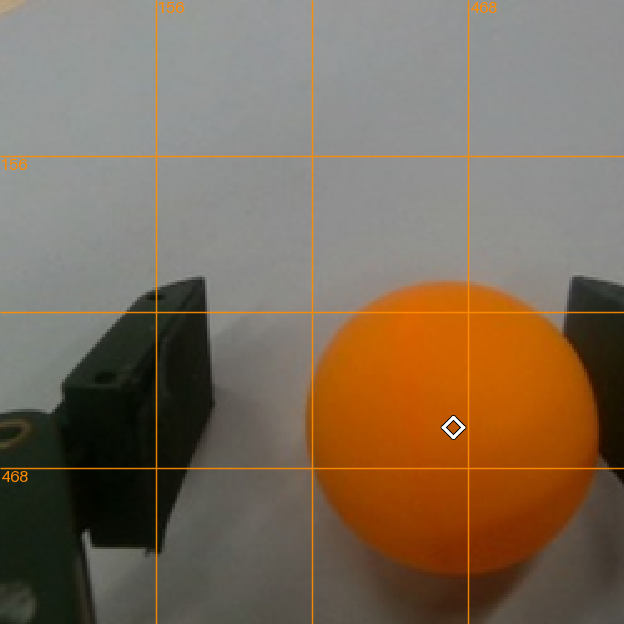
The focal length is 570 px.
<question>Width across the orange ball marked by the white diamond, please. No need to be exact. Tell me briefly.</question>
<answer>Best guess: 37 millimetres.</answer>
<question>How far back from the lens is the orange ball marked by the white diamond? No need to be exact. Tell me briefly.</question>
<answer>Roughly 68 millimetres from the viewpoint.</answer>
